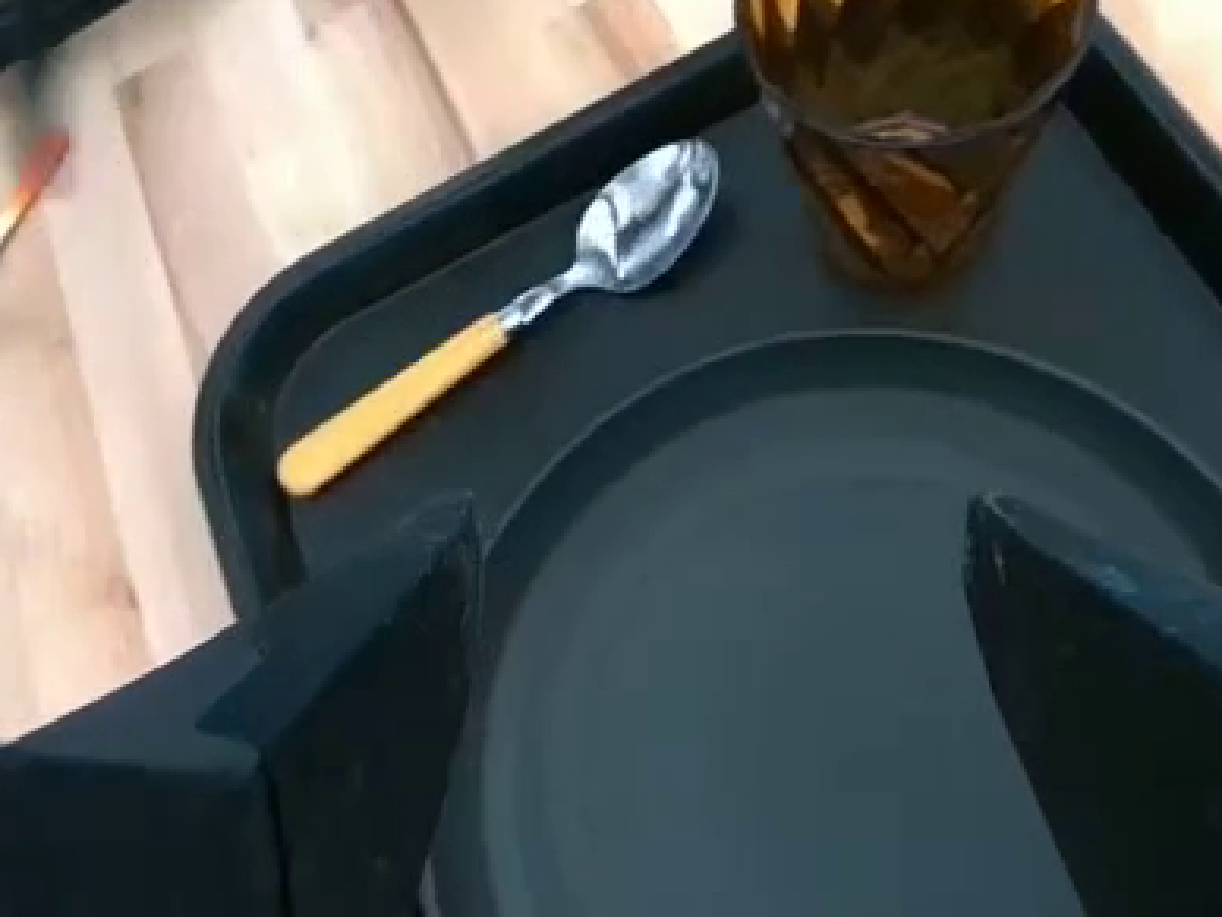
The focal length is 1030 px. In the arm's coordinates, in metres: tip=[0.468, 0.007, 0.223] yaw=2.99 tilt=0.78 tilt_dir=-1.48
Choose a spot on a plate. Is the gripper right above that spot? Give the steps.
Plate: pixel (902, 603)
Going straight down, the gripper lands at: (847, 692)
Offset right in the image: about 0.017 m
Offset up in the image: about 0.026 m
Image right, in the arm's axes = (cos(yaw), sin(yaw)) = (cos(2.99), sin(2.99)) = (-0.989, 0.151)
Image up, in the arm's axes = (-sin(yaw), cos(yaw)) = (-0.151, -0.989)
Move = offset right * image right + offset up * image up = 0.017 * (-0.989, 0.151) + 0.026 * (-0.151, -0.989) = (-0.021, -0.023) m
Goal = tip + move = (0.468, 0.007) + (-0.021, -0.023) = (0.447, -0.016) m
Distance to move = sqrt((-0.021)^2 + (-0.023)^2) = 0.031 m
Lined up (within 0.02 m)? 0.031 >= 0.02, so no
